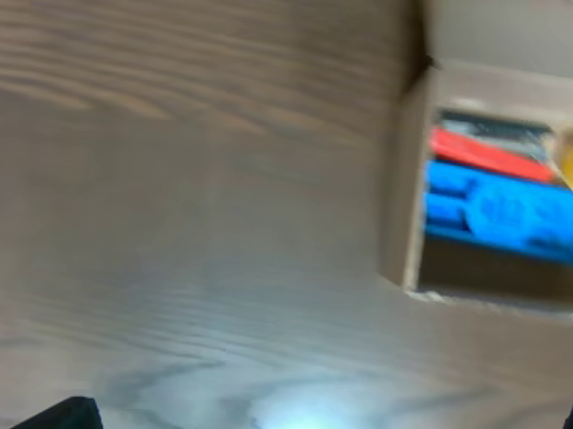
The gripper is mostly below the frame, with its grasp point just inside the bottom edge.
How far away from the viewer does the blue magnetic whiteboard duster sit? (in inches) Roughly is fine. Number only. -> 15
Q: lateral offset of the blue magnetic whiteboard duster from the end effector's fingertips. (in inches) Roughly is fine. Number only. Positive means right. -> 5
